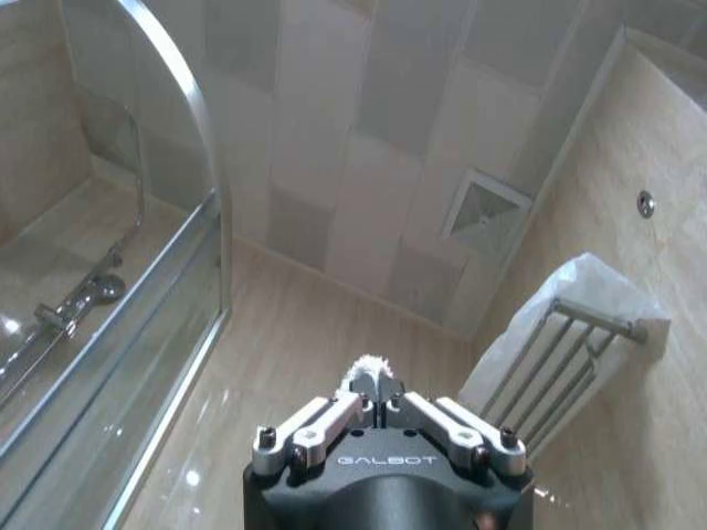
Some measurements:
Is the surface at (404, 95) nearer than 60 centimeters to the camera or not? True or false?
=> False
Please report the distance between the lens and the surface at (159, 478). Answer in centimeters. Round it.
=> 109 centimeters
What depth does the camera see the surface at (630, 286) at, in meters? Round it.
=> 0.72 meters
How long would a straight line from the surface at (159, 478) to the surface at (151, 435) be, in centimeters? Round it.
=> 10 centimeters
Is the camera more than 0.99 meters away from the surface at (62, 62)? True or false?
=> True
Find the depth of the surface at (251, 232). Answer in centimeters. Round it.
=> 172 centimeters
